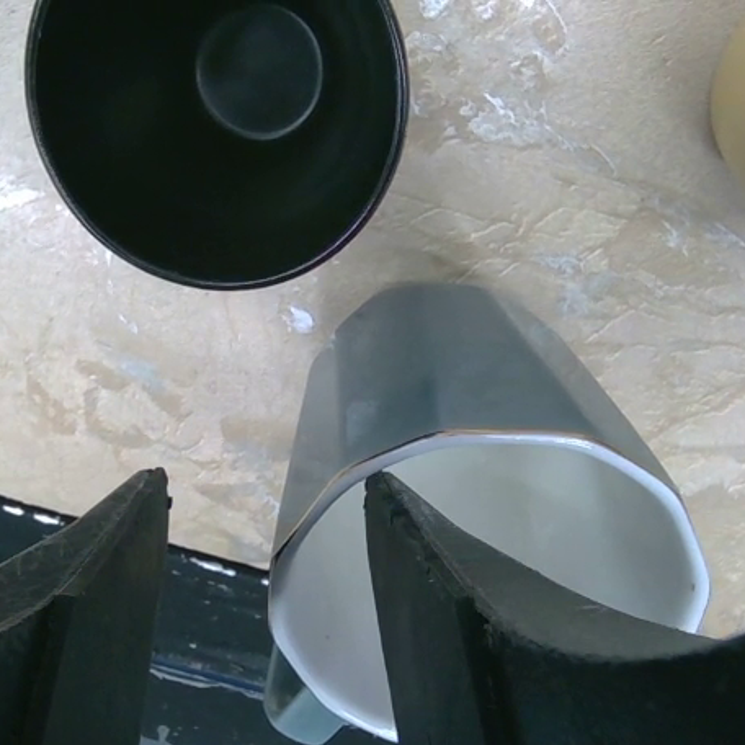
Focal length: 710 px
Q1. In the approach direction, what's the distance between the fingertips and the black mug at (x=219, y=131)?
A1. About 0.11 m

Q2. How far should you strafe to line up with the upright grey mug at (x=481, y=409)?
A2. 0.04 m to the right

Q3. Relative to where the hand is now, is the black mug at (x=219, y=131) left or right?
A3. Left

